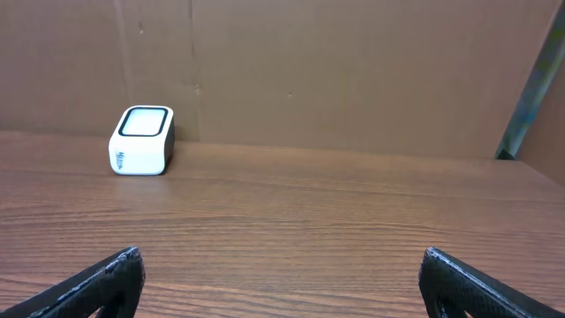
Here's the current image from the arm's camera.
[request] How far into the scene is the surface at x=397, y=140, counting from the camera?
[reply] About 64.6 centimetres.
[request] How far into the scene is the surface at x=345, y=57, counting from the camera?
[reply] About 57.2 centimetres.
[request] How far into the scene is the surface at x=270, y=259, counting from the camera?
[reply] About 34.4 centimetres.
